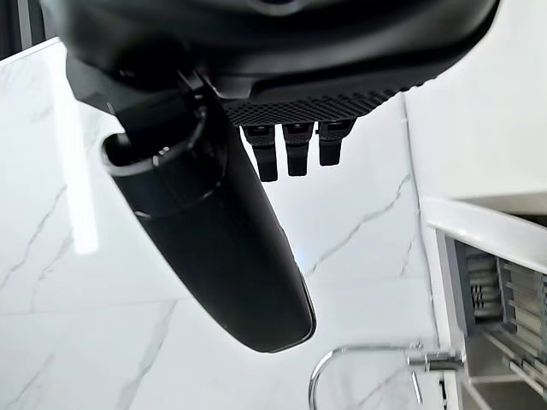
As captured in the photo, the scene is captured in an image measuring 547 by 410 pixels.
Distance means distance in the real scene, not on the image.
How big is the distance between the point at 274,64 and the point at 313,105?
0.81 inches

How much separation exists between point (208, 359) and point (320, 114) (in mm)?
789

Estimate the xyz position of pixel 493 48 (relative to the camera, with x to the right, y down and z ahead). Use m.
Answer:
(0.256, -0.190, 0.300)

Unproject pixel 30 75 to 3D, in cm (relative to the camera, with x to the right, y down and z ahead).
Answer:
(-76.3, -42.6, 80.5)

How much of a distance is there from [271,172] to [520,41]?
0.993ft

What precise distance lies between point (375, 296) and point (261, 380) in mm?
374

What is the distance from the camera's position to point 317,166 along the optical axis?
681mm

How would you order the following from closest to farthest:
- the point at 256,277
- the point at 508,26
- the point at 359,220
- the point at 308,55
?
1. the point at 308,55
2. the point at 256,277
3. the point at 508,26
4. the point at 359,220

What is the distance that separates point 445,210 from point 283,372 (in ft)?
1.937

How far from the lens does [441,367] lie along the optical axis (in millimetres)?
504

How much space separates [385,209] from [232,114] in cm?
64.9

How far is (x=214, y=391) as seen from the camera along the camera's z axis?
704 millimetres

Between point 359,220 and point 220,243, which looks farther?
point 359,220

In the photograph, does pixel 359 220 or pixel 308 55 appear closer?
pixel 308 55

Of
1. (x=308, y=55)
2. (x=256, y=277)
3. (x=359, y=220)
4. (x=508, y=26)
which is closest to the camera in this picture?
(x=308, y=55)

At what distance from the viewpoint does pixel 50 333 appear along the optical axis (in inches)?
31.13

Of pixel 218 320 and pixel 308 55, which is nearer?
pixel 308 55

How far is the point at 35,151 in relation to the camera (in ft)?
2.639

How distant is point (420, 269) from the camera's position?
2.076 feet

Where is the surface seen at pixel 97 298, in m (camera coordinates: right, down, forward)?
(-0.520, 0.257, 0.763)

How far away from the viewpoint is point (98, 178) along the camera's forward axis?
75.9cm

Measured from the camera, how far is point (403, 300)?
2.105 feet

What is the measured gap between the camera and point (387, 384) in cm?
65.1
